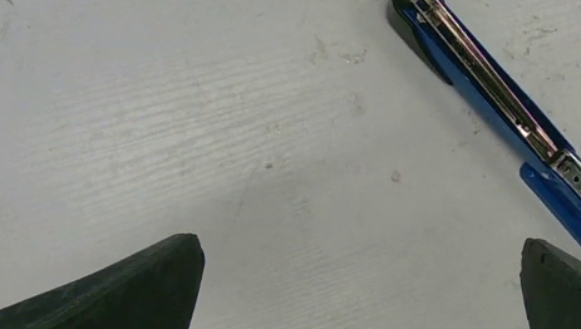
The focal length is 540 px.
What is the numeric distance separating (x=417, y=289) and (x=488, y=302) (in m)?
0.050

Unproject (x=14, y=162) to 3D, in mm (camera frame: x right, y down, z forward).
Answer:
(-144, 0, 313)

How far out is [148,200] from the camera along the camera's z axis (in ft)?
1.043

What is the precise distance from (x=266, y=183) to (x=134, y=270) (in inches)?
8.12

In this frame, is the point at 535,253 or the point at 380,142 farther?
the point at 380,142

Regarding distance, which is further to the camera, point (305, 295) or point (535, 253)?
point (305, 295)

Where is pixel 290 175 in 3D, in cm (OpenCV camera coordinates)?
(0.1, 0.6, 32.4)

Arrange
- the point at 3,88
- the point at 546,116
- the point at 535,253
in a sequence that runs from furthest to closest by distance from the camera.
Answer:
the point at 546,116 → the point at 3,88 → the point at 535,253

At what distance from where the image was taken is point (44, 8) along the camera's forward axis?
1.030 ft

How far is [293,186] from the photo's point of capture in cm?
32.4

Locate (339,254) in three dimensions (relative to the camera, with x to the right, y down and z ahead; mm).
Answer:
(30, 54, 326)

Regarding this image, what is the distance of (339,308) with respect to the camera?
1.071 feet

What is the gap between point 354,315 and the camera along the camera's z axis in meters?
0.327

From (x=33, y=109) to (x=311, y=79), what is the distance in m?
0.150

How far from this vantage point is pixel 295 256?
0.325m

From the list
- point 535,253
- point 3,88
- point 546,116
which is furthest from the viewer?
point 546,116

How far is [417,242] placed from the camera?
0.331 m

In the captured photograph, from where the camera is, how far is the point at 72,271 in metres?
0.315

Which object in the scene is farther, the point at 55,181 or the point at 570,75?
the point at 570,75

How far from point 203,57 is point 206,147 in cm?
5.1

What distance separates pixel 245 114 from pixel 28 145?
0.375 ft

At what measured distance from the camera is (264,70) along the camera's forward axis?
1.060 ft

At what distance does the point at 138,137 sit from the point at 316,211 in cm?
10.8
